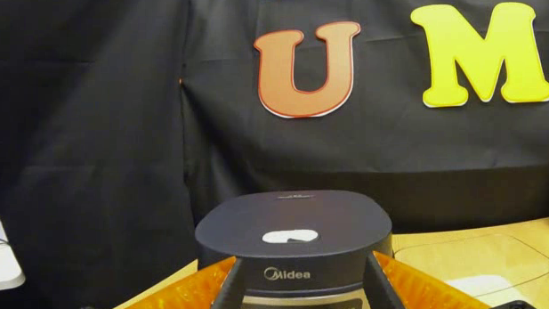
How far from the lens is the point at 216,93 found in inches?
32.16

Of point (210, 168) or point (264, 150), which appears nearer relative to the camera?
point (264, 150)

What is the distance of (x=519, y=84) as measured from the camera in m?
0.43

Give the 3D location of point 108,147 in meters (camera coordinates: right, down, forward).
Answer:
(-0.504, -0.017, 0.746)

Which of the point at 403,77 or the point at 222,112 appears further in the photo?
the point at 222,112

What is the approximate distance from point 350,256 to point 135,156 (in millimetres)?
772

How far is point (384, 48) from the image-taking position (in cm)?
60.3

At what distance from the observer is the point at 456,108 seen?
1.748 ft

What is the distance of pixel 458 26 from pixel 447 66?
122 millimetres

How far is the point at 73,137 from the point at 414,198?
0.95 metres

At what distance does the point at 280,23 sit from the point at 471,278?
2.774 feet

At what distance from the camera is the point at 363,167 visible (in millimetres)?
649

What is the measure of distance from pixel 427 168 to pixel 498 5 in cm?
50.1

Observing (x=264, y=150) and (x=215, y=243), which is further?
(x=264, y=150)

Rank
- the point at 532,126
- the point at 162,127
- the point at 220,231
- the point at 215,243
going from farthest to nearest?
the point at 162,127
the point at 532,126
the point at 220,231
the point at 215,243

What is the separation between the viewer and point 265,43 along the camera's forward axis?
2.491ft

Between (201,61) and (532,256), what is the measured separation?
3.462ft

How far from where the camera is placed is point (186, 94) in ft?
2.88

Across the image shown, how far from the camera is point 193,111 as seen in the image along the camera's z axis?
87.4 cm

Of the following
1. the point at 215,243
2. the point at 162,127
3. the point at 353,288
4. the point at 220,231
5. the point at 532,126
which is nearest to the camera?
the point at 353,288

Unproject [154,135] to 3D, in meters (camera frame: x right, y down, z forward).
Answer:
(-0.383, -0.062, 0.839)

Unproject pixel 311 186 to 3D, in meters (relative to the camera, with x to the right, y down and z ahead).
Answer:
(0.096, 0.095, 0.724)

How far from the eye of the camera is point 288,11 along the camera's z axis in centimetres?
73.4
